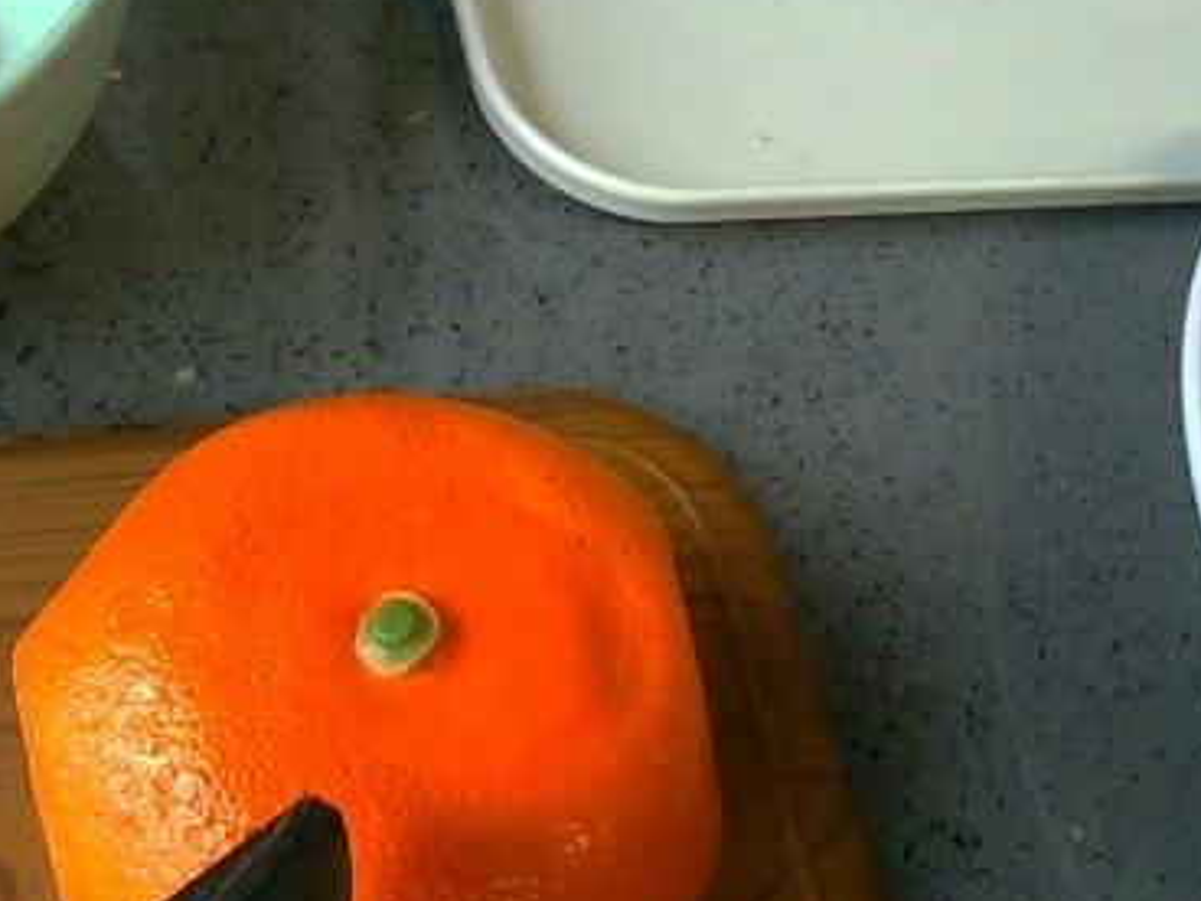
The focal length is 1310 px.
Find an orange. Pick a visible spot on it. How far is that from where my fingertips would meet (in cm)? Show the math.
Where the fingertips would meet: pixel (859, 848), depth ≈ 10.2 cm
Orange: pixel (520, 775), depth ≈ 12.4 cm
Ahead = object depth − fingertip depth = 12.4 − 10.2 = 2.2 cm
Right of the fingertips ≈ -3.0 cm
Down from the fingertips ≈ -0.2 cm
Straight-line distance = √(ahead² + right² + down²) = √(2.2² + (-3.0)² + (-0.2)²) = 3.7 cm
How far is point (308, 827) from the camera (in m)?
0.096
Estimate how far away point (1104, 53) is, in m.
0.301
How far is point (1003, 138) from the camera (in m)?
0.278
